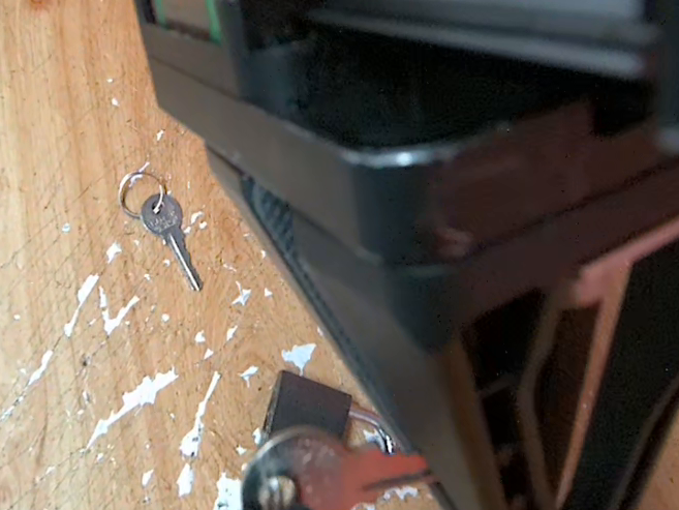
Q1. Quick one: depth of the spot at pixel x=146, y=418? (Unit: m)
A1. The spot at pixel x=146, y=418 sits about 0.260 m away.

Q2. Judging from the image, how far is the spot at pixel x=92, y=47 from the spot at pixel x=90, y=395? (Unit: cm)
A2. roughly 13.6 cm

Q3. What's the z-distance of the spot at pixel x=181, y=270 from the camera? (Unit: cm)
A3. Somewhere near 27.6 cm.

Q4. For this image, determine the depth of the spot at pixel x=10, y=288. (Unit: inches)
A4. It's about 10.0 in away.

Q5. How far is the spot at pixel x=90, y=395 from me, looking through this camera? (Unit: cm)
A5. 25.6 cm or so.

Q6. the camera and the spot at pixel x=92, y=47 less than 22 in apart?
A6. yes

